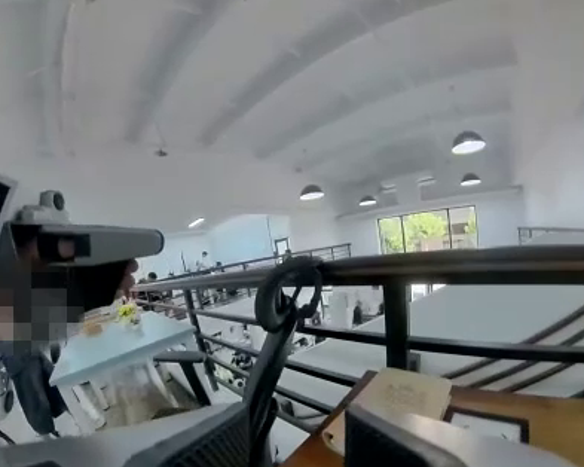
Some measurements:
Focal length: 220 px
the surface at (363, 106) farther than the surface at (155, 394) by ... 239.4cm
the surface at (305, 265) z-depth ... 43.7cm
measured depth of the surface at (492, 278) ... 36.2cm
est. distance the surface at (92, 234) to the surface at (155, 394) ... 225.0cm
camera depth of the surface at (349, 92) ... 372.8cm
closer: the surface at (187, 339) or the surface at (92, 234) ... The surface at (92, 234)
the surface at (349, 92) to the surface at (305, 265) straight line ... 425.9cm
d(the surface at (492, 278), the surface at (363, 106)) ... 436.9cm
